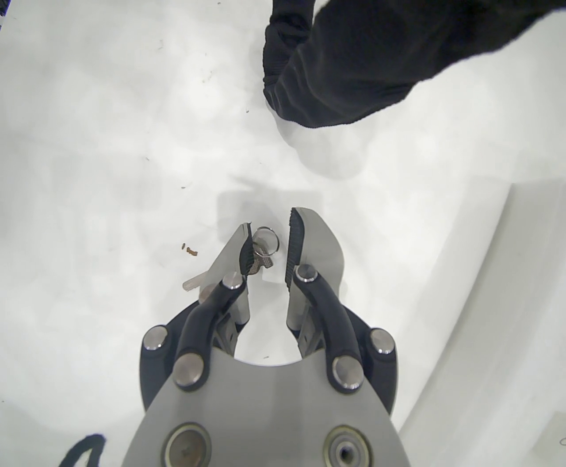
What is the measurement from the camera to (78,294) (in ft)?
0.497

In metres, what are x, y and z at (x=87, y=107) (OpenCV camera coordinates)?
(-0.132, -0.086, 0.141)

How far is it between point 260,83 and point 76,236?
168 mm

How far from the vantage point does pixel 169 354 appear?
6.9 centimetres

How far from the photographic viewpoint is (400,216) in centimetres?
13.9

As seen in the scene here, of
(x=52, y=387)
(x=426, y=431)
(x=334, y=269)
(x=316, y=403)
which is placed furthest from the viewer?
(x=52, y=387)

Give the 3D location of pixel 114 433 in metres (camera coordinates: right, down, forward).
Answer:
(-0.131, 0.170, 0.159)

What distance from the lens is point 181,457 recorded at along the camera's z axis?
0.044 meters

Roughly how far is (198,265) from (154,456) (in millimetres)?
109

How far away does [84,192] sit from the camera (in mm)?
146

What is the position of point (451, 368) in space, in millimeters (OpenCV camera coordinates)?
(120, 94, 130)

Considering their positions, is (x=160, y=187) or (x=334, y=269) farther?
(x=160, y=187)

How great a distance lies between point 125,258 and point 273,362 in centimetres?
12.9

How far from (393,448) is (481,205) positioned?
0.530 ft

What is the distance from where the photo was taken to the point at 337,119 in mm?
78

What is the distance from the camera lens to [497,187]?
134 millimetres

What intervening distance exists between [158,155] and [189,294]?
98 mm

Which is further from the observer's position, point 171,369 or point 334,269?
point 334,269

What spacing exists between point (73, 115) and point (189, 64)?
92 millimetres

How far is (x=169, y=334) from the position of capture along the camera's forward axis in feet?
0.245

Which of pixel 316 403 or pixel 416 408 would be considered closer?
pixel 316 403

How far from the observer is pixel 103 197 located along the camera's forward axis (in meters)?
0.146

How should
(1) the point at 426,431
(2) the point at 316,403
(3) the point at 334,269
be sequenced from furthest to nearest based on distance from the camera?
1. (1) the point at 426,431
2. (3) the point at 334,269
3. (2) the point at 316,403
